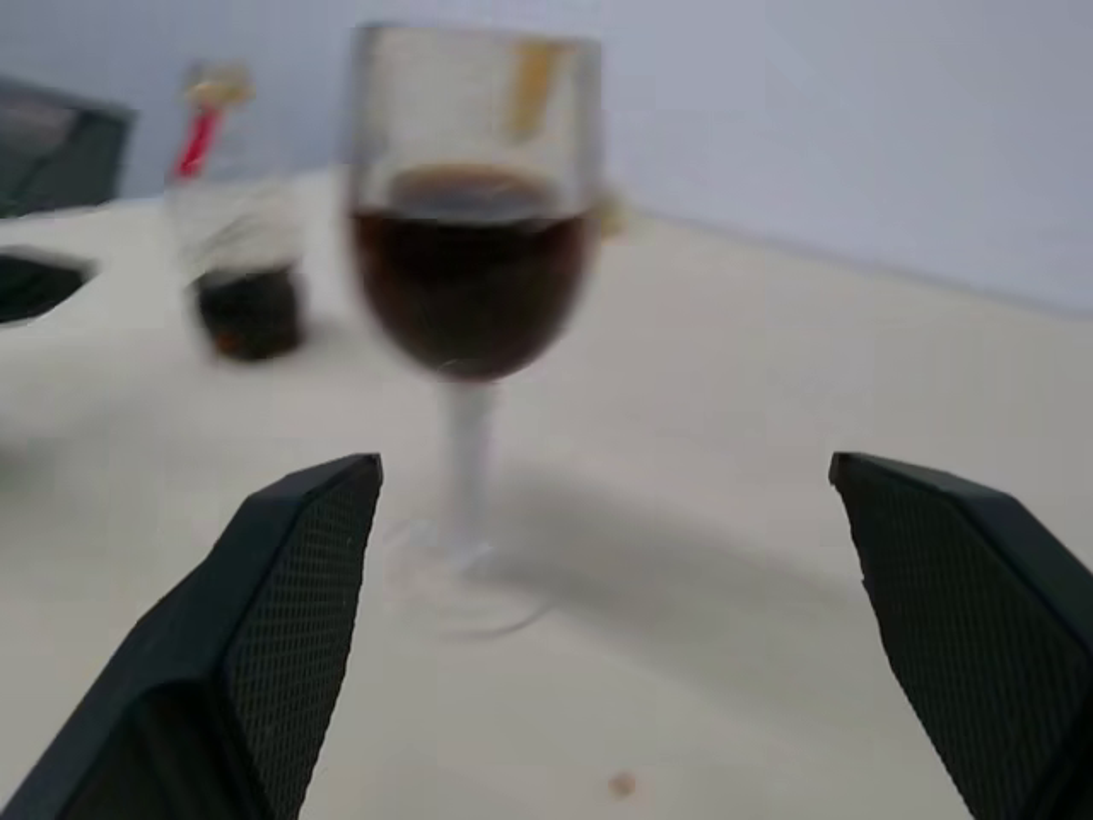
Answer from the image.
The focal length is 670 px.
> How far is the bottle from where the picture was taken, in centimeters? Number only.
32.7
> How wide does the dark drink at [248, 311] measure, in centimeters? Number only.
4.9
